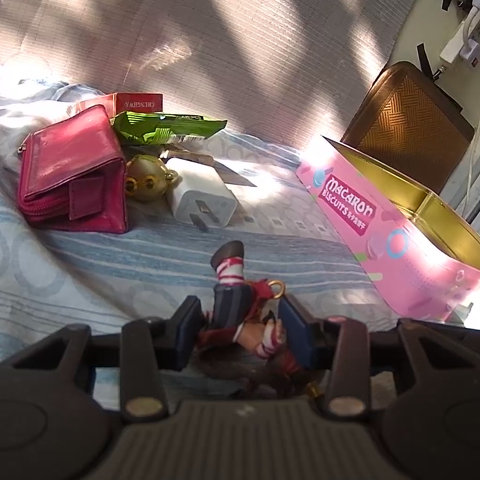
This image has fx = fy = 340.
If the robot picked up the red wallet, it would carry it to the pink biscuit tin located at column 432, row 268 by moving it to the right in the frame.
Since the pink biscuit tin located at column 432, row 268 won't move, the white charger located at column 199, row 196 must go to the right in the image to meet it.
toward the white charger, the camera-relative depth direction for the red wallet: farther
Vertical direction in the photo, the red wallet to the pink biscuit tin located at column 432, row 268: down.
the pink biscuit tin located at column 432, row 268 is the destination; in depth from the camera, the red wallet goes farther
